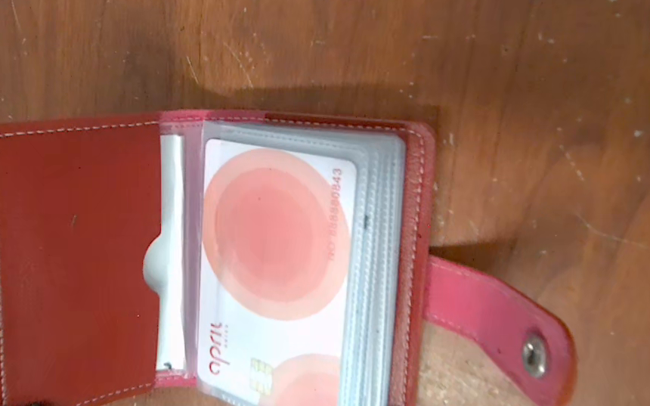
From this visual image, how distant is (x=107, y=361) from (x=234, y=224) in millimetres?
67

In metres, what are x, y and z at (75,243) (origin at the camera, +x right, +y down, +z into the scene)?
(-0.085, 0.013, 0.163)

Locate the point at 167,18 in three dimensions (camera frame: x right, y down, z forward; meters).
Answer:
(-0.061, -0.066, 0.183)

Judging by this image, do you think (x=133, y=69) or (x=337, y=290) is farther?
(x=133, y=69)

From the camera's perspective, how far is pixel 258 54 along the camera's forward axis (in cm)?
17.9

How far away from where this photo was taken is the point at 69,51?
7.69 inches

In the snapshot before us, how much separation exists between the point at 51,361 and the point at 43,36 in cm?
12.4

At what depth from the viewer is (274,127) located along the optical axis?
6.60 inches

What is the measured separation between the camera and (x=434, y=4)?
0.165 metres

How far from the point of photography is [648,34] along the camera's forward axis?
0.157m

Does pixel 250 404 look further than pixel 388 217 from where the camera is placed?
Yes

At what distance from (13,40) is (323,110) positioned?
0.466 feet

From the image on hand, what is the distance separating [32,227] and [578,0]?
178mm

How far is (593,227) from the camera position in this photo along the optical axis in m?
0.171

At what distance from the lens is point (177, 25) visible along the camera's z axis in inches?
7.22

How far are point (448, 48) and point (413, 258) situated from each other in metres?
0.064

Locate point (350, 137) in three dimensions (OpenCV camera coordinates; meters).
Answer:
(0.006, -0.020, 0.161)

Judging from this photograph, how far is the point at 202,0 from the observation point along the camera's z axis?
17.9 cm

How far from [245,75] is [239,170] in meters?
0.036

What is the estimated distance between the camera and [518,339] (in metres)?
0.148

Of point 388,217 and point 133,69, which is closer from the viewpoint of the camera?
point 388,217
